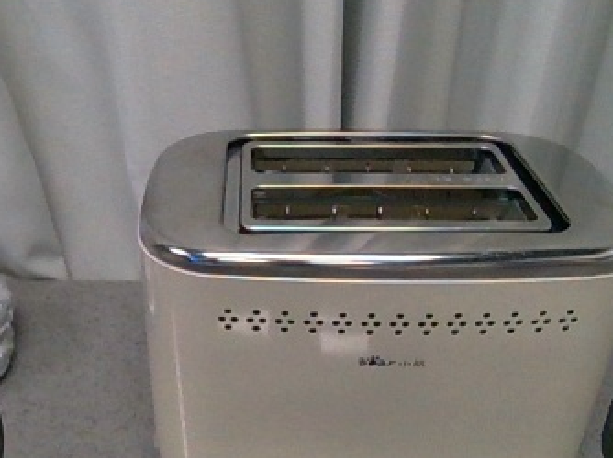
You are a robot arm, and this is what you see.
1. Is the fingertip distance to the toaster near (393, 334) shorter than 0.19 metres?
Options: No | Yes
No
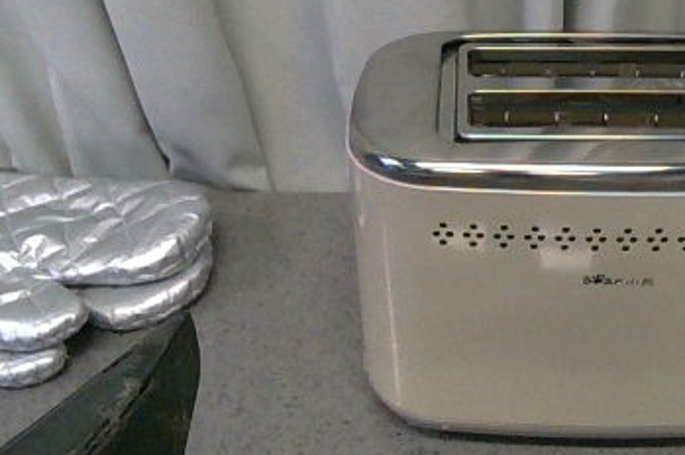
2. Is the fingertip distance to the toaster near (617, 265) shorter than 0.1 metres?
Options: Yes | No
No
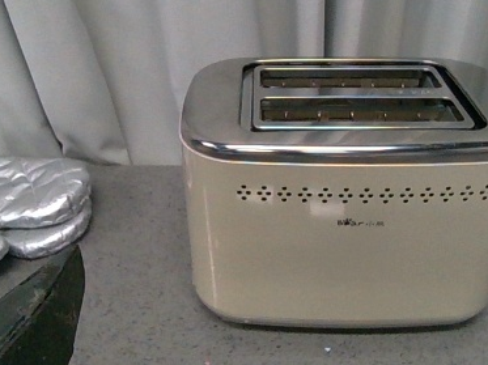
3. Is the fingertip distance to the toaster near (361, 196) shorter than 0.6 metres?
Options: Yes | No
Yes
